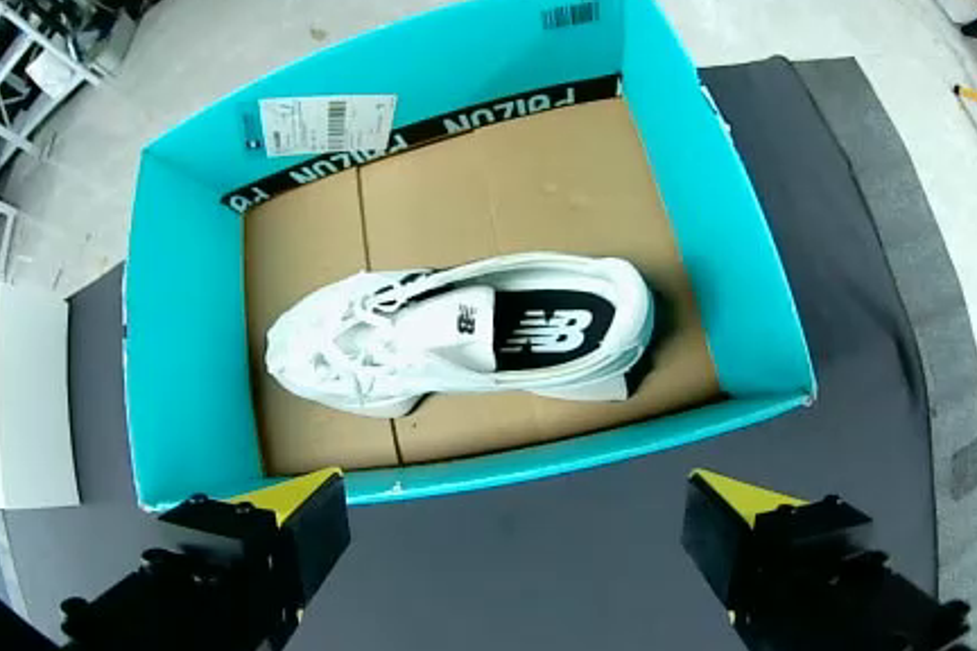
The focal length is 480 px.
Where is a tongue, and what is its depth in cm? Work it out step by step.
Pixel: (451, 324)
Edge pixels: (444, 294), (444, 358)
Size in pixels = 358 - 294 = 64 px
Actual size ≈ 4.0 cm
Distance from the camera = focal length · actual size / size in pixels = 480 · 4.0 / 64 = 30.0 cm
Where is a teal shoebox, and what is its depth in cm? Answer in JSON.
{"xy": [462, 59], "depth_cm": 31.4}
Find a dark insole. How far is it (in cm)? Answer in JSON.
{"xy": [541, 326], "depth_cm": 31.4}
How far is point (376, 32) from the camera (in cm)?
26.8
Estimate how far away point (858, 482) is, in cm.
29.7
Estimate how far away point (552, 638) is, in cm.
30.9
